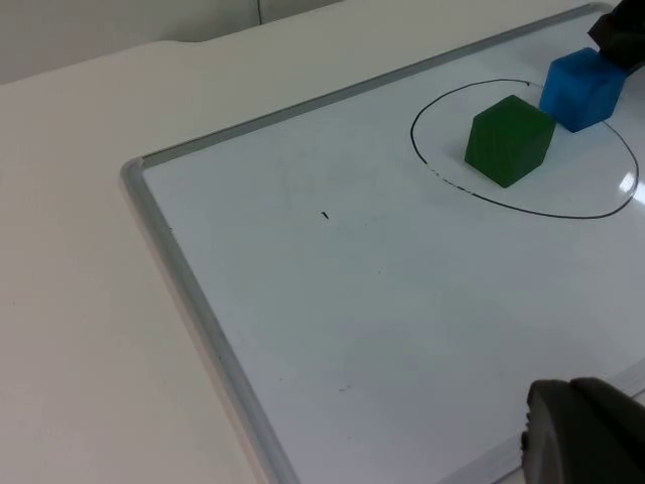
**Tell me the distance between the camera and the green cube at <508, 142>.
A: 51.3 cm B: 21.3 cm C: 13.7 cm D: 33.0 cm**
A

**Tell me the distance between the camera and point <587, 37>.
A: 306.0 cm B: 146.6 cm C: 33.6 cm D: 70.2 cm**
D

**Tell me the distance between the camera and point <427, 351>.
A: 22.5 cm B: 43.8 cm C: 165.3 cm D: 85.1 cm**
B

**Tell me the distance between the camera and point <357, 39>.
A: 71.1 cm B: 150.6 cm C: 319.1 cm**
A

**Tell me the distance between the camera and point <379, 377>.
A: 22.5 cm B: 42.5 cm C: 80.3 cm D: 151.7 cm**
B

